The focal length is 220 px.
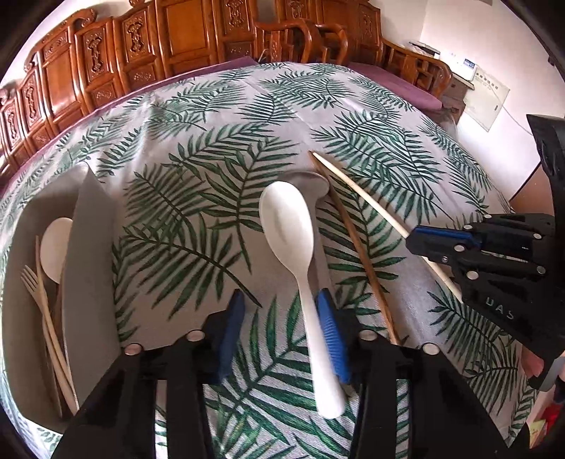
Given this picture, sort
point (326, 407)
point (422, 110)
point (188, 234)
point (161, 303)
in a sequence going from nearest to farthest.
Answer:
1. point (326, 407)
2. point (161, 303)
3. point (188, 234)
4. point (422, 110)

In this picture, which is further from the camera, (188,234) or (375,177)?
(375,177)

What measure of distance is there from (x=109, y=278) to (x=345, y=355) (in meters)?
0.164

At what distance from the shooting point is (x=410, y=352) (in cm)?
6.6

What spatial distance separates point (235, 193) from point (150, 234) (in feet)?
0.257

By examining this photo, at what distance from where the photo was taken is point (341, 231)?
6.25 inches

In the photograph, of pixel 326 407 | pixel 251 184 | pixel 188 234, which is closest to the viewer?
pixel 326 407

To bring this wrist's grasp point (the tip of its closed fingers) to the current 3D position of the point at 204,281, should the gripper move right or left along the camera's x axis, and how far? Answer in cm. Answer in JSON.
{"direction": "left", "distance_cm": 5.0}

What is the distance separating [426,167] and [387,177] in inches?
3.22

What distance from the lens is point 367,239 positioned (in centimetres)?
15.7

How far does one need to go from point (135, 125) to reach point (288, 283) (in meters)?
0.329

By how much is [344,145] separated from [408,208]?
0.097 meters

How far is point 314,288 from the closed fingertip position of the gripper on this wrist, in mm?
21

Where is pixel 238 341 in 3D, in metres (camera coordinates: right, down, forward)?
(-0.025, 0.059, 0.116)

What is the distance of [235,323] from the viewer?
9.9cm

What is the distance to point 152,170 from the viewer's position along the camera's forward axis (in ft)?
0.616

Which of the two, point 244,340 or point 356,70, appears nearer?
point 244,340

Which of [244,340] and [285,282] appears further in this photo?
[285,282]

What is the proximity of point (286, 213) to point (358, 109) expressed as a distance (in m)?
0.254

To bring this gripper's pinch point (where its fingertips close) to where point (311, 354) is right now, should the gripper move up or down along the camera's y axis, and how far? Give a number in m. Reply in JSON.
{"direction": "down", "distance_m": 0.032}

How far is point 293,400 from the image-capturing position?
0.327 ft

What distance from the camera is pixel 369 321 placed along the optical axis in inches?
4.93

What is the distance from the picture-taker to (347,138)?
0.225 meters

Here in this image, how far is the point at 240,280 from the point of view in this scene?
136mm

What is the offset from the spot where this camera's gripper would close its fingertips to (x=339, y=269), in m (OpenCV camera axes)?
(0.039, -0.015, 0.012)

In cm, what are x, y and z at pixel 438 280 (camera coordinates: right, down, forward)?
(12.6, 3.2, 14.0)

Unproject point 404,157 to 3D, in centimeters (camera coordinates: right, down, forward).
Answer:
(14.9, -10.1, 22.0)
